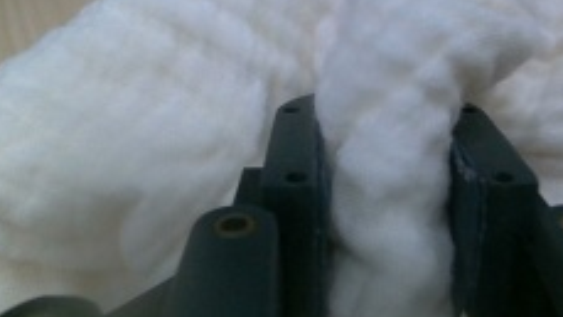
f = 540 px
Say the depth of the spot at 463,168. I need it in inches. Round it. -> The camera is separated from the spot at 463,168 by 3 inches.
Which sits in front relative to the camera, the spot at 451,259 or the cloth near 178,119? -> Between the cloth near 178,119 and the spot at 451,259, the nearer to the camera turns out to be the spot at 451,259.
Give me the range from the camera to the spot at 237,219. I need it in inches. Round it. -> The spot at 237,219 lies at roughly 3 inches from the camera.
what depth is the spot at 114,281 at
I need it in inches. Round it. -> The scene depth at the spot at 114,281 is 4 inches.
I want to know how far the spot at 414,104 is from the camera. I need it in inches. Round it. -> From the viewpoint of this photo, the spot at 414,104 is 3 inches away.
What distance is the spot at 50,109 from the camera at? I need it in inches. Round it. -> Along the camera's viewing axis, the spot at 50,109 is 4 inches out.
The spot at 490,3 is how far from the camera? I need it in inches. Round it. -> Along the camera's viewing axis, the spot at 490,3 is 4 inches out.
